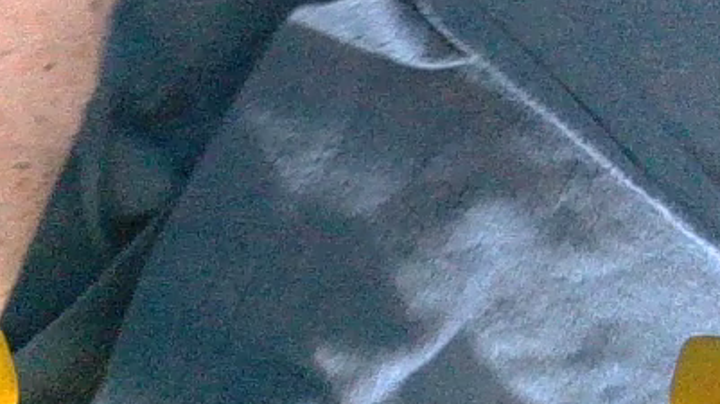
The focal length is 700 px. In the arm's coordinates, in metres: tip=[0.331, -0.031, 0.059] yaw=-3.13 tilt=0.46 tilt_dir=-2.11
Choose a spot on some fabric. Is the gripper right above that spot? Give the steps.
Fabric: pixel (399, 214)
Spot straight below the gripper: (291, 282)
Error right in the picture ≈ 0.022 m
Error up in the picture ≈ 0.012 m
Picture right, in the arm's axes = (cos(yaw), sin(yaw)) = (cos(-3.13), sin(-3.13)) = (-1.000, -0.012)
Picture up, in the arm's axes = (-sin(yaw), cos(yaw)) = (0.012, -1.000)
Move = error right · picture right + error up · picture up = 0.022 · (-1.000, -0.012) + 0.012 · (0.012, -1.000) = (-0.022, -0.012) m
New position = tip + move = (0.331, -0.031) + (-0.022, -0.012) = (0.309, -0.043) m
Length of the move = √((-0.022)² + (-0.012)²) = 0.025 m
Lined up (within 0.02 m)? 0.025 ≥ 0.02, so no
